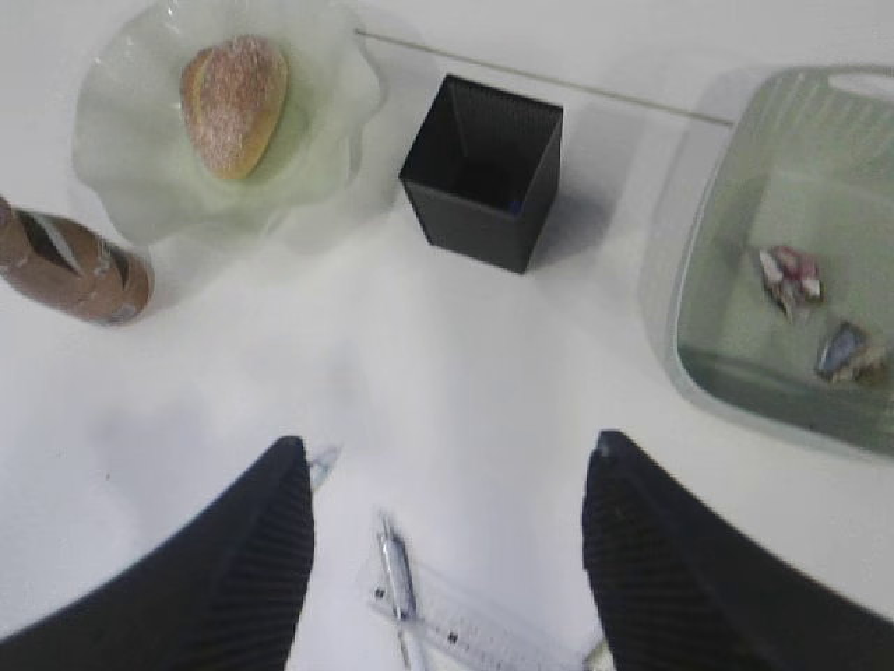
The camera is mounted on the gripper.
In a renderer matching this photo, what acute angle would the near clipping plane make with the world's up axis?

~74 deg.

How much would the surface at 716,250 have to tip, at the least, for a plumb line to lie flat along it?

~83 deg.

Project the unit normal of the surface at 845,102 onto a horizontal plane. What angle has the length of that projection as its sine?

~77 deg.

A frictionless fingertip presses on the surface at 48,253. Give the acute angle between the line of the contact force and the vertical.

~79 deg.

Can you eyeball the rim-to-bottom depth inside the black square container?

~3.9 inches.

